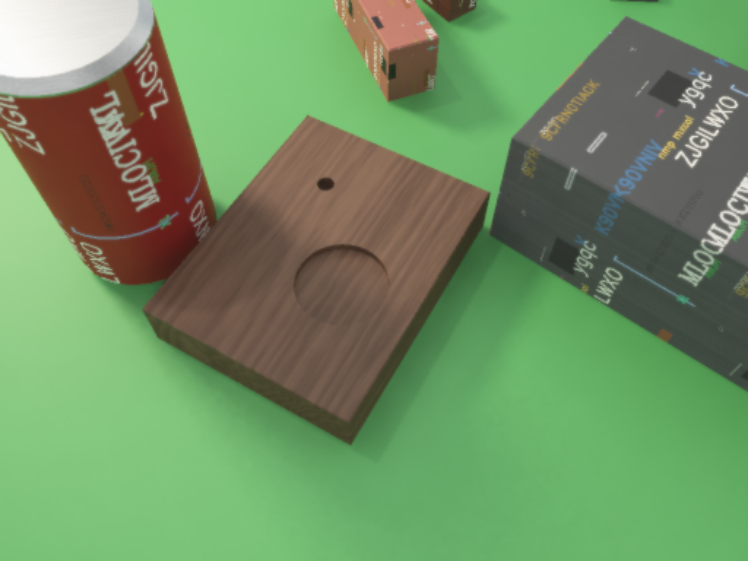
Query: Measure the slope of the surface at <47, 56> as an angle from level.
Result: ~0 deg
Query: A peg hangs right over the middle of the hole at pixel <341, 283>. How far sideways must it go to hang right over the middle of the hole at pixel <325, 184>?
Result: ~5.4 centimetres
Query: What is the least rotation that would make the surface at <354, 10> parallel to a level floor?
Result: ~89 deg
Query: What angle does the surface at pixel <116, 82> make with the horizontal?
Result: ~90 deg
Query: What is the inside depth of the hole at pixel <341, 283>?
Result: ~0.4 centimetres
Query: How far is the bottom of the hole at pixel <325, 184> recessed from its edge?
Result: ~0.6 centimetres
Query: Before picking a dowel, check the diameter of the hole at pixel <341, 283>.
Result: ~4.0 centimetres
